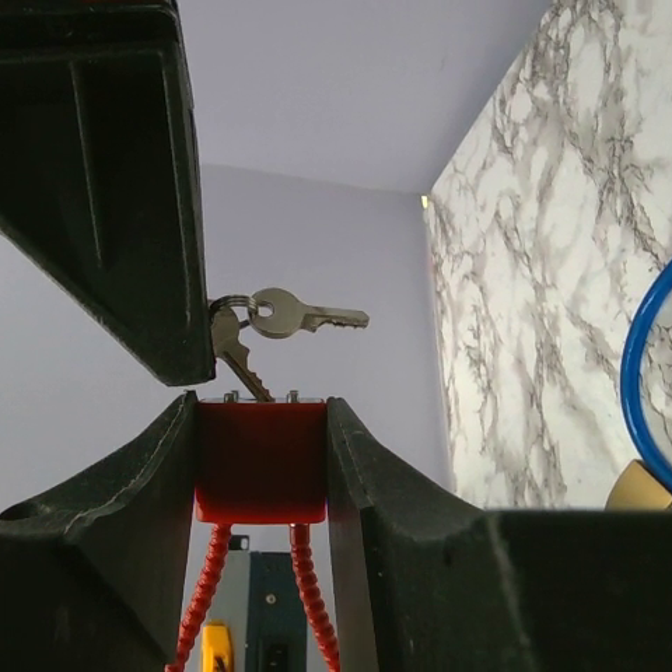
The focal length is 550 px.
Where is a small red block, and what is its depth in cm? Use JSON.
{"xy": [261, 468], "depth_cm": 13.7}
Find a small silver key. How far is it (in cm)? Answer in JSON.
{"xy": [291, 315], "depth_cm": 14.9}
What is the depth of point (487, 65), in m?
0.740
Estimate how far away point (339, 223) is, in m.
0.917
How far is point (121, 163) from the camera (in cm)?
13.2
